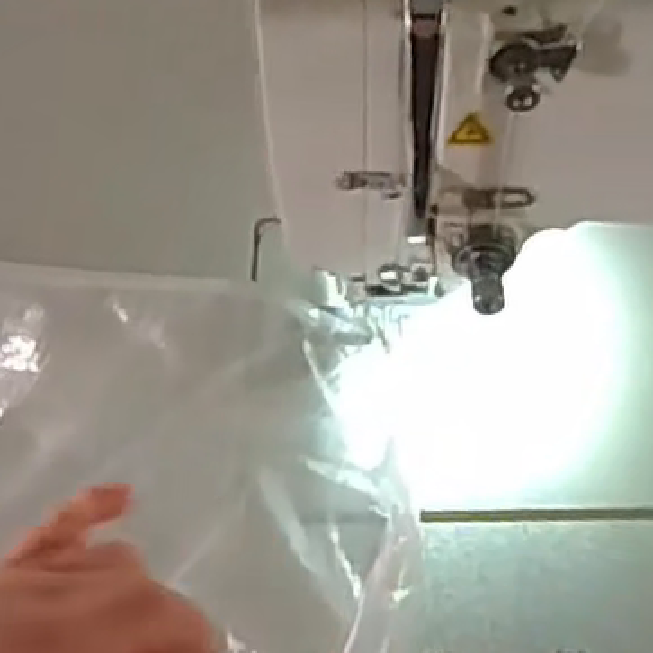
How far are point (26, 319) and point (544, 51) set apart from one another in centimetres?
29.3

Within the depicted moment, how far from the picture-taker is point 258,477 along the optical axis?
48.5cm

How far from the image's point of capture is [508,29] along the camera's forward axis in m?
0.351

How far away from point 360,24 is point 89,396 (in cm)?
21.8

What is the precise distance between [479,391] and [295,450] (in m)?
0.093

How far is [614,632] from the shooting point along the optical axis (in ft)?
1.505

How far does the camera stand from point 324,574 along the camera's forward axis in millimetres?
459

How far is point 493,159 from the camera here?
391 millimetres

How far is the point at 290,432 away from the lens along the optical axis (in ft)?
1.649

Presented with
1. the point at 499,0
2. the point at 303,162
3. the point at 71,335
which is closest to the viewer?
the point at 499,0

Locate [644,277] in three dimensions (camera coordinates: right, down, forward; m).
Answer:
(0.162, -0.025, 0.569)

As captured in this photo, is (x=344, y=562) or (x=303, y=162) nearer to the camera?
(x=303, y=162)

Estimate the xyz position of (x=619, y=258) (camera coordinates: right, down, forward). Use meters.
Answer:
(0.152, -0.035, 0.579)

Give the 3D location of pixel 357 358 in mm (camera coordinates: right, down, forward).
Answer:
(15, 15, 535)

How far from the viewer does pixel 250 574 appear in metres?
0.452

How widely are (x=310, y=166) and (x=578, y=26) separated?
0.349 ft

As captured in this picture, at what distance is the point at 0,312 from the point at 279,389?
5.53 inches

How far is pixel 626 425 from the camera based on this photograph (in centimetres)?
51.3

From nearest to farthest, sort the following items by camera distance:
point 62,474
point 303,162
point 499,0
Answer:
1. point 499,0
2. point 303,162
3. point 62,474

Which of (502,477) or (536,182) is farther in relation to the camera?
(502,477)

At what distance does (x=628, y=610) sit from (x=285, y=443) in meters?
0.158

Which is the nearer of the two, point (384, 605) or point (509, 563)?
point (384, 605)

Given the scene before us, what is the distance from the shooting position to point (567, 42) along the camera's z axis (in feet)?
1.131
